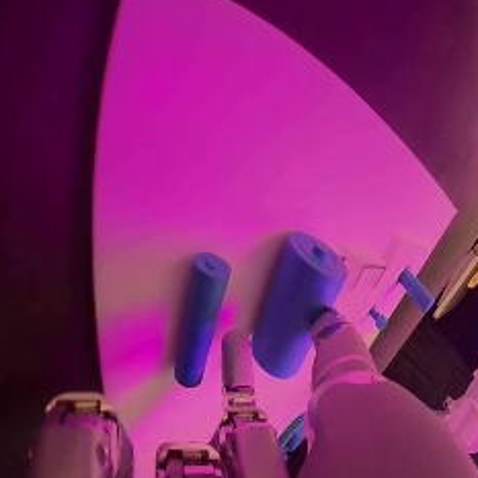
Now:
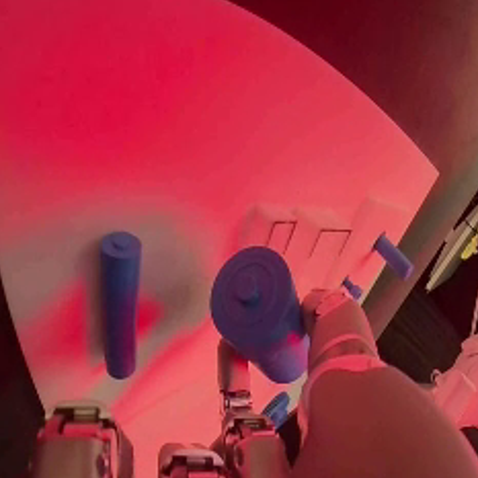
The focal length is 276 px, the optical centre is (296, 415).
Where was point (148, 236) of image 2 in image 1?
[231, 261]
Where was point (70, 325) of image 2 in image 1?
[147, 332]
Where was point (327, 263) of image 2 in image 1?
[362, 295]
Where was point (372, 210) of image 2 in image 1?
[400, 246]
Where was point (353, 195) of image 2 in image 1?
[387, 234]
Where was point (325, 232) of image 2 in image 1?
[366, 268]
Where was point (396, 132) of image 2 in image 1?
[427, 178]
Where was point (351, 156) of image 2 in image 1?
[390, 200]
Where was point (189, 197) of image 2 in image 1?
[264, 229]
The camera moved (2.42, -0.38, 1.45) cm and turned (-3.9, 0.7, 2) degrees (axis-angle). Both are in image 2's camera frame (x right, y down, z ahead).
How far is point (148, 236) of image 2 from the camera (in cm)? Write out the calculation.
Match in image 1: (231, 261)
Lens distortion: too large to triangulate
Depth by eye ≈ 8.9 cm
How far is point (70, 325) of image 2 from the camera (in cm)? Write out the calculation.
Match in image 1: (147, 332)
Lens distortion: too large to triangulate
Depth by eye ≈ 8.3 cm
